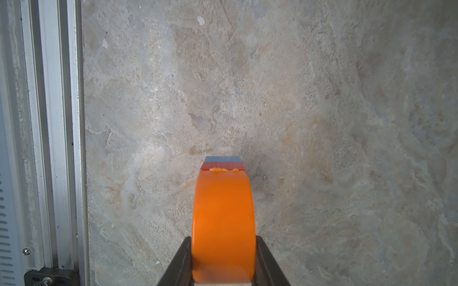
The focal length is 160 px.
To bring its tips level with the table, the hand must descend 0.124 metres.
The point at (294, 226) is 0.000 metres above the table.
